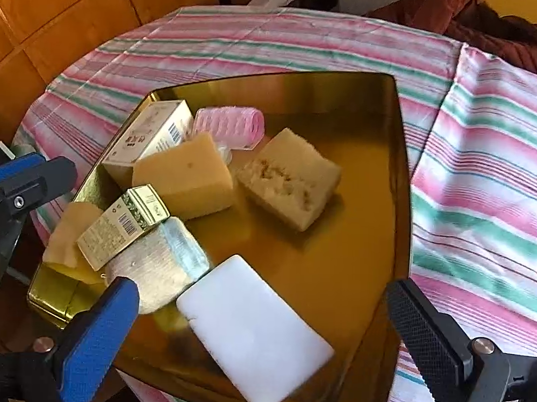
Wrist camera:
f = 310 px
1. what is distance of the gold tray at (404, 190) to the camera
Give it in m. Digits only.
0.186
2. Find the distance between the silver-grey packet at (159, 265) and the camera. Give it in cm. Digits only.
19.0
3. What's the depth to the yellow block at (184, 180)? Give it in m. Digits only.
0.232
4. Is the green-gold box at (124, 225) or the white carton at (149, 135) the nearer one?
green-gold box
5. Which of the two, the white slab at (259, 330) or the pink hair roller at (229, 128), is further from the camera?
pink hair roller
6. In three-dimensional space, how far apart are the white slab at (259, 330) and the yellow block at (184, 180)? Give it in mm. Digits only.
124
